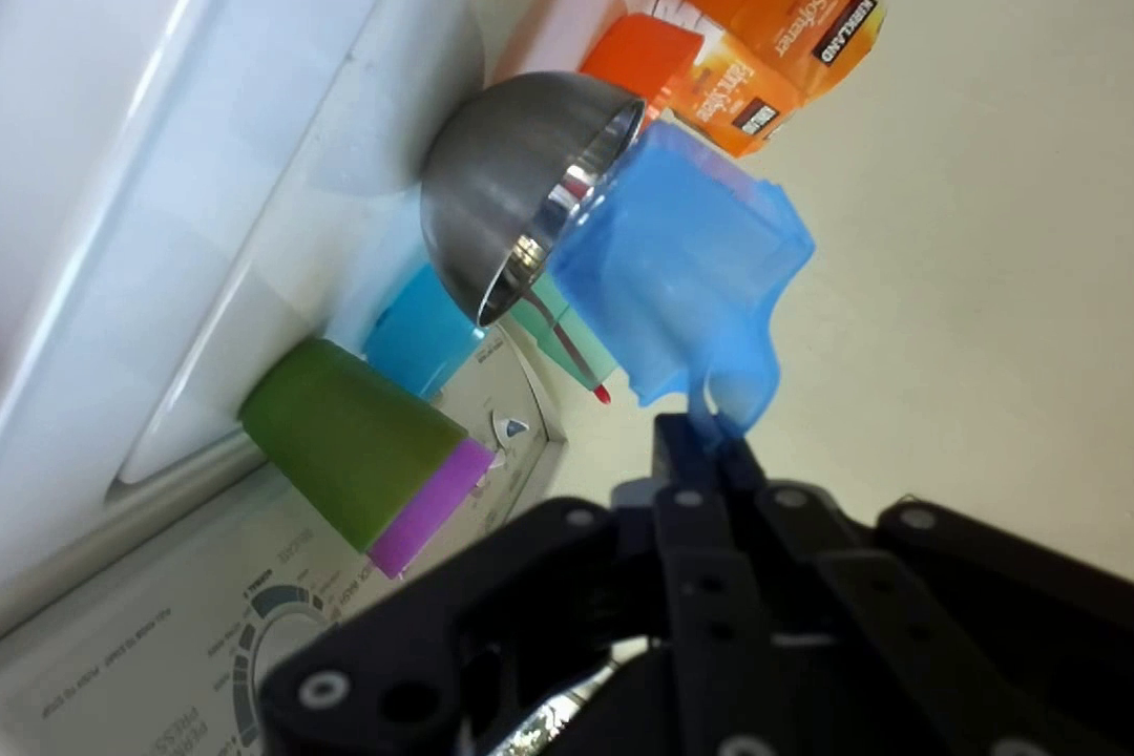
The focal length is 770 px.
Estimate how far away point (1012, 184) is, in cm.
79.2
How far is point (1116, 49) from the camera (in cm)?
75.0
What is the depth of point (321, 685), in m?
0.085
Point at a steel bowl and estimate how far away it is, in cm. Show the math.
Location: (531, 143)
Edge pixels: (439, 276), (578, 74)
Span in the image = √((578 - 439)² + (276 - 74)²) = 245 px
True span ≈ 9.9 cm
Distance = focal length · true span / span in the image = 770 · 9.9 / 245 = 31.1 cm
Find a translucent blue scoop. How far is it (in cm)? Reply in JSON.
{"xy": [681, 253], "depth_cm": 16.6}
